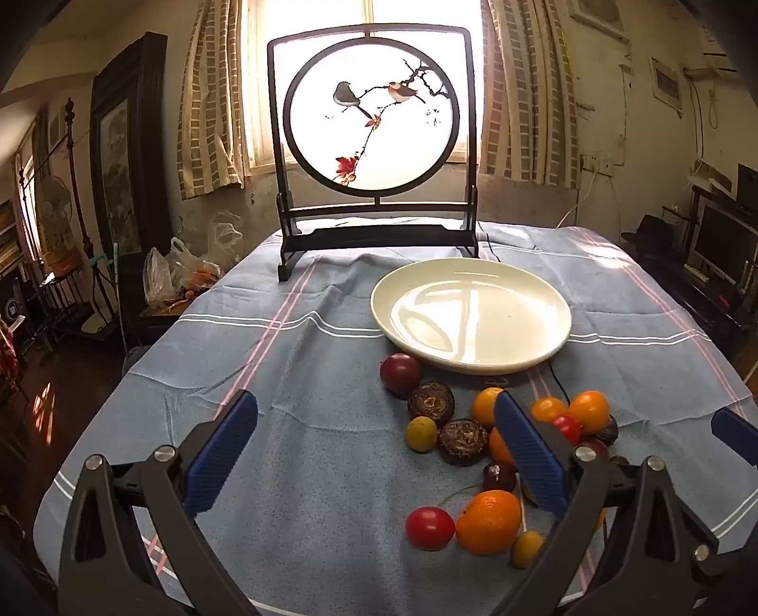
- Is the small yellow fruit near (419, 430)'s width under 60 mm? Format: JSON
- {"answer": true}
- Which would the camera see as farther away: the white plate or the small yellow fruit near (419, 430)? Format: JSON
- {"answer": "white plate"}
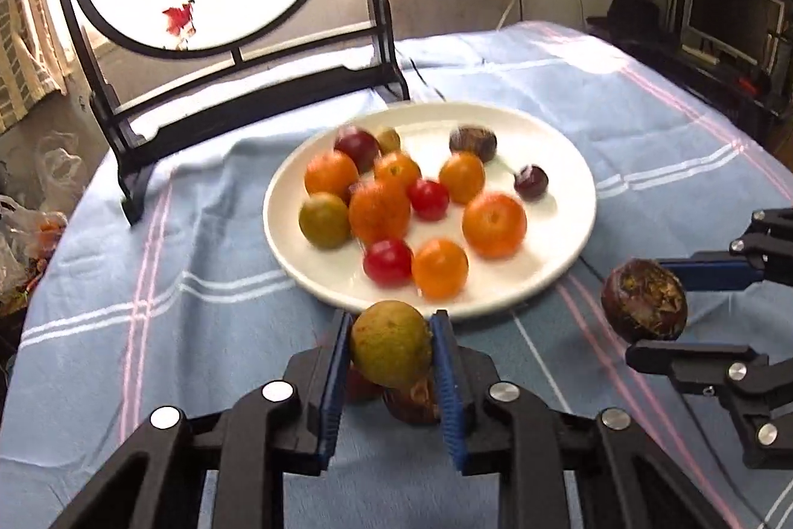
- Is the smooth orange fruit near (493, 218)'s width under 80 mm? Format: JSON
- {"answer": true}
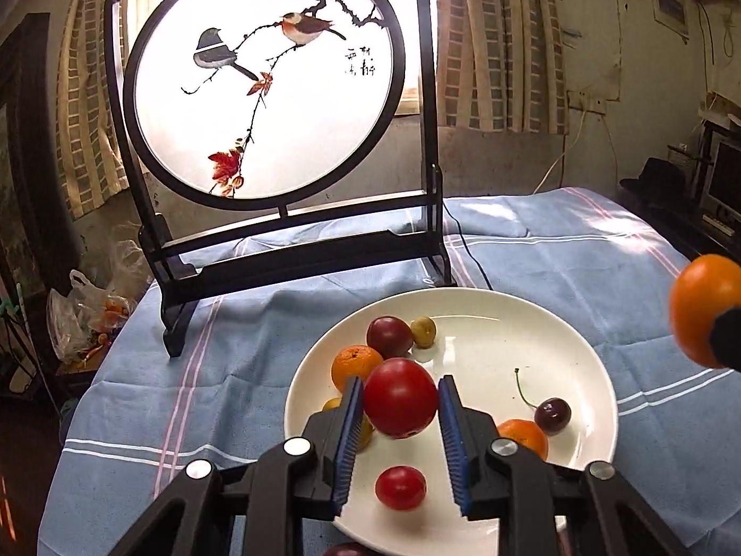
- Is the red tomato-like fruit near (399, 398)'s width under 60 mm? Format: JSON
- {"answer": true}
